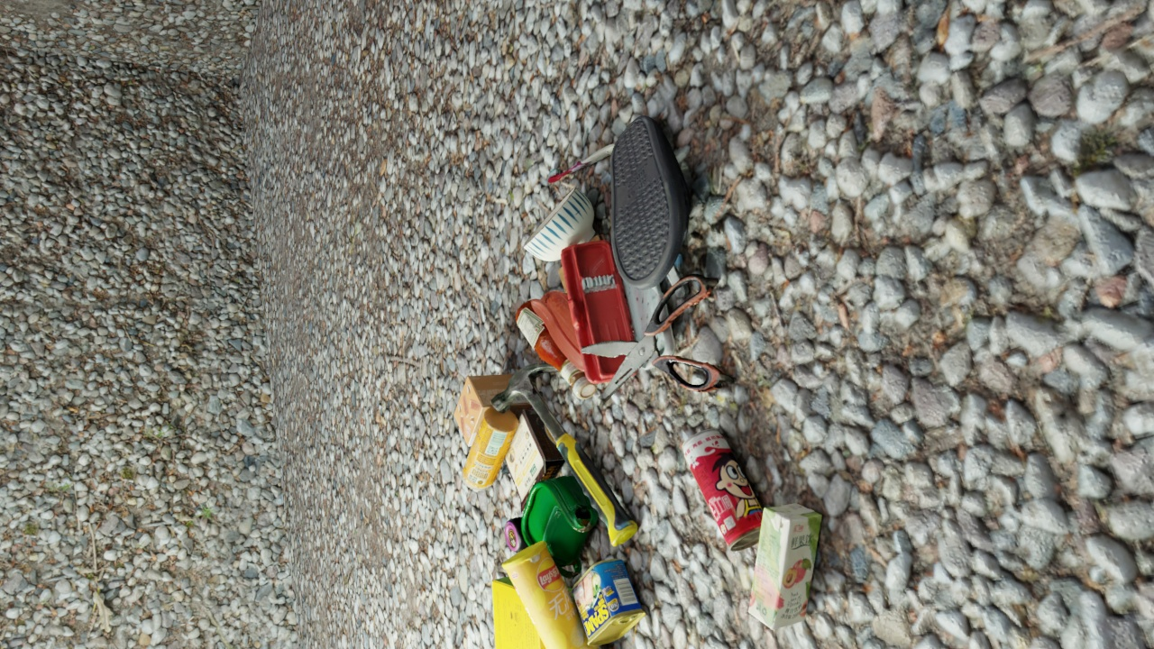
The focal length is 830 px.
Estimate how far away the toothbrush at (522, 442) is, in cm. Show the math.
Edge pixels: (527, 425), (511, 476)
True span parallel to the image plane ≈ 9.0 cm
Span in the image = √((527 − 511)² + (476 − 425)²) = 53 px
Depth = focal length × true span / span in the image = 830 × 9.0 / 53 = 140.9 cm
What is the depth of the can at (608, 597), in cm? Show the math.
Edge pixels: (590, 567), (620, 638)
True span parallel to the image plane ≈ 10.8 cm
Span in the image = √((620 − 590)² + (638 − 567)²) = 77 px
Depth = focal length × true span / span in the image = 830 × 10.8 / 77 = 116.4 cm
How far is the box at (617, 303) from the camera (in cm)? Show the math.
Edge pixels: (603, 239), (603, 384)
True span parallel to the image plane ≈ 19.5 cm
Span in the image = 384 − 239 = 145 px
Depth = focal length × true span / span in the image = 830 × 19.5 / 145 = 111.6 cm
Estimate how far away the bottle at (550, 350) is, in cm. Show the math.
Edge pixels: (523, 304), (590, 397)
True span parallel to the image plane ≈ 17.4 cm
Span in the image = √((590 − 523)² + (397 − 304)²) = 115 px
Depth = focal length × true span / span in the image = 830 × 17.4 / 115 = 125.6 cm
